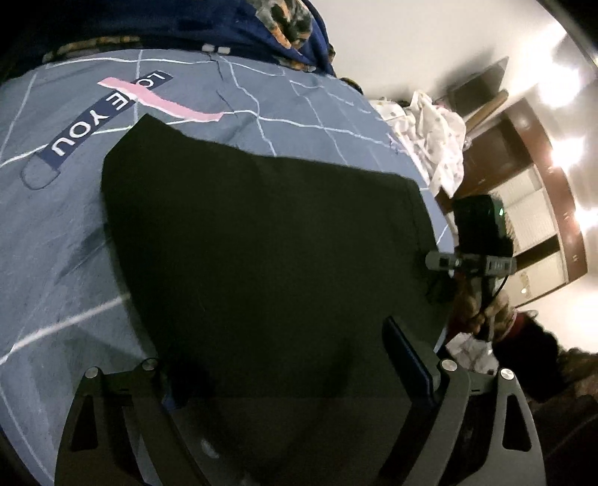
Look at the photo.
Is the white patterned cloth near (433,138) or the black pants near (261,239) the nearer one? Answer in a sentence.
Of the white patterned cloth near (433,138) and the black pants near (261,239), nearest the camera position is the black pants.
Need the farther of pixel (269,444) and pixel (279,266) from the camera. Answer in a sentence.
From the camera's viewpoint, the farther of pixel (269,444) and pixel (279,266) is pixel (279,266).
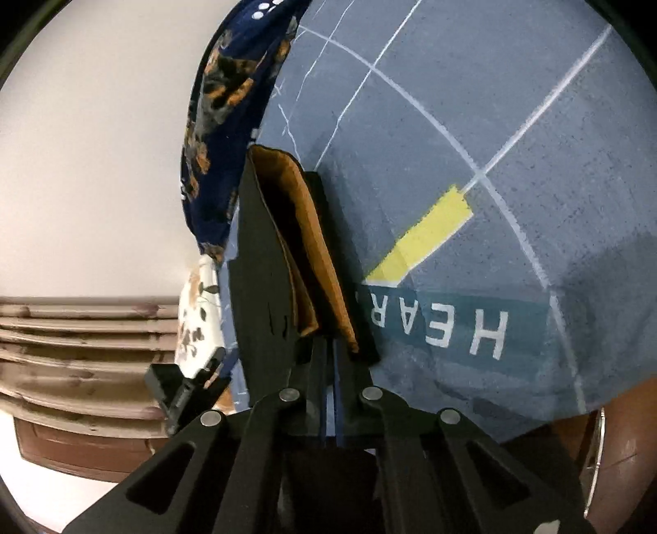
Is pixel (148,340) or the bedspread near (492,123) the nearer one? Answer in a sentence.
Of pixel (148,340) and the bedspread near (492,123), nearest the camera position is the bedspread near (492,123).
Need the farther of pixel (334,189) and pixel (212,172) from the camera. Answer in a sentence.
From the camera's viewpoint, the farther of pixel (334,189) and pixel (212,172) is pixel (212,172).
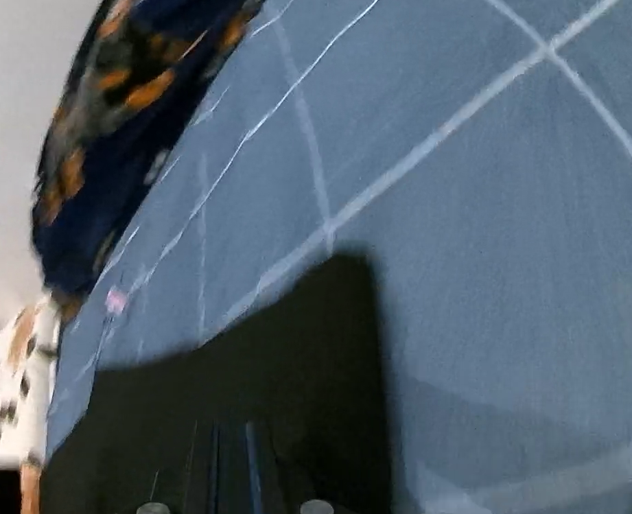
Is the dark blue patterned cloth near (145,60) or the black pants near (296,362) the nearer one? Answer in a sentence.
Of the dark blue patterned cloth near (145,60) and the black pants near (296,362), nearest the camera position is the black pants.
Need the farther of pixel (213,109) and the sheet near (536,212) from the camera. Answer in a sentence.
From the camera's viewpoint, the farther of pixel (213,109) and the sheet near (536,212) is pixel (213,109).
